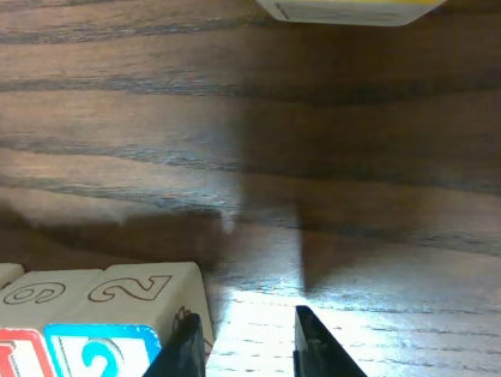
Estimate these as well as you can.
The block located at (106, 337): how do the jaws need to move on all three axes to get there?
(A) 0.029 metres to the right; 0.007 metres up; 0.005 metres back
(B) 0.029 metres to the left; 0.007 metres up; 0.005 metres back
B

